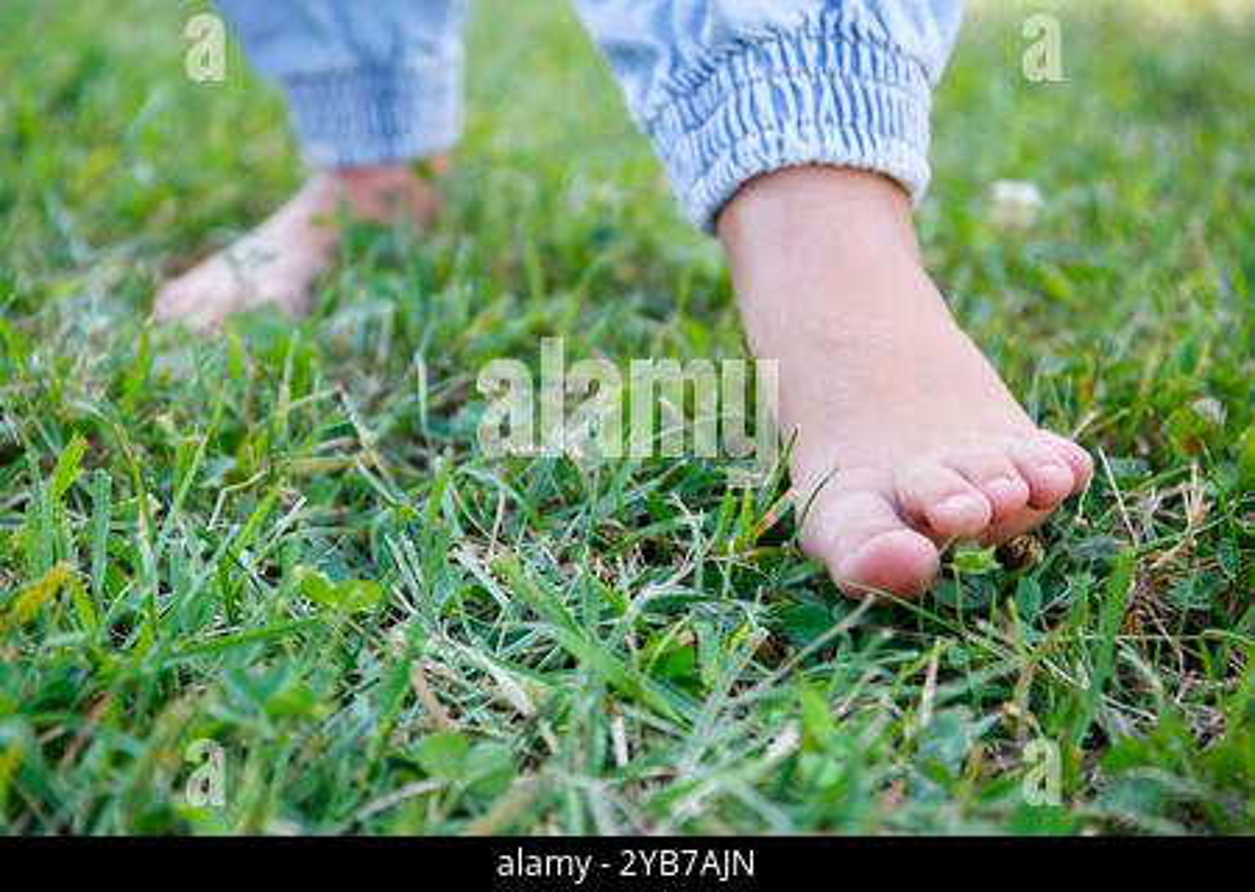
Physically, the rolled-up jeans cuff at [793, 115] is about 8 centimetres in length.
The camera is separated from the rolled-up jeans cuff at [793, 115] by 57 centimetres.
